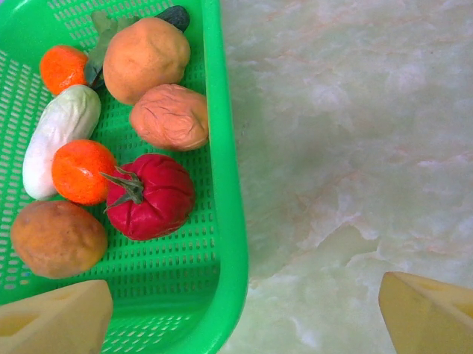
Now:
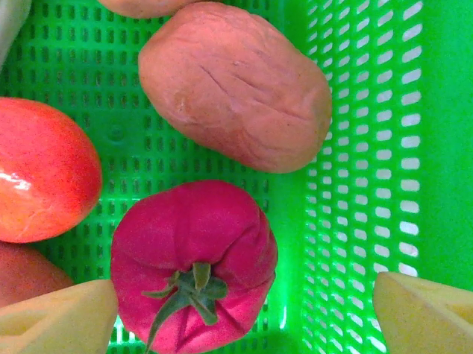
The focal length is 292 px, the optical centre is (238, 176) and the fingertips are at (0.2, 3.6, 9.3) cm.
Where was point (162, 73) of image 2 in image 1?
[135, 117]
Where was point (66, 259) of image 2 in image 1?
[105, 226]
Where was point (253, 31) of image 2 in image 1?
[166, 89]
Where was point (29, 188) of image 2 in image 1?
[87, 172]
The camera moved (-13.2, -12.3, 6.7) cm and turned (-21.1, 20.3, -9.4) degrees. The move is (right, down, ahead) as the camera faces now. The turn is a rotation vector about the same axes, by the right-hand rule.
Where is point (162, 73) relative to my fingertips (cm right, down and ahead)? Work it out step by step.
Match in image 1: (135, 117)
Lens distortion: small
With the camera's turn undone = (135, 117) rotated by (21.1, -20.3, 9.4) degrees = (-16, -82)
Shift in x = -16 − 162 = -178 px
Pixels from centre = -16 − 238 = -254 px
Depth = (focal length × move right − pixels from centre × move ahead) ÷ shift = (292 × (-13.2) − (-254) × 6.7) ÷ (-178) = (-3854.4 − (-1701.8)) ÷ (-178) = -2152.6 ÷ (-178) = 12.1 cm
Right of the camera = (x − centre x) × depth ÷ focal length = (162 − 238) × 12.1 ÷ 292 = -3.1 cm
Down from the camera = (y − centre y) × depth ÷ focal length = (73 − 176) × 12.1 ÷ 292 = -4.3 cm
Offset = (right, down, depth) − fingertips = (-3.1, -4.3, 12.1) − (0.2, 3.6, 9.3) = (-3.3, -7.9, 2.8) cm
If I closed now, would that point be between the fingertips? no
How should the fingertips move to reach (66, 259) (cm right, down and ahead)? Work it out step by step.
Match in image 1: (105, 226)
Lens distortion: small
With the camera's turn undone = (105, 226) rotated by (21.1, -20.3, 9.4) degrees = (-57, 75)
Shift in y = 75 − 259 = -184 px
Pixels from centre = 75 − 176 = -101 px
Depth = (focal length × move down − pixels from centre × move ahead) ÷ shift = (292 × (-12.3) − (-101) × 6.7) ÷ (-184) = (-3591.6 − (-676.7)) ÷ (-184) = -2914.9 ÷ (-184) = 15.8 cm
Right of the camera ≈ -9.5 cm
Down from the camera ≈ 4.6 cm
Offset = (right, down, depth) − fingertips = (-9.5, 4.6, 15.8) − (0.2, 3.6, 9.3) = (-9.7, 1.0, 6.5) cm
If I closed now, would that point be between the fingertips? no
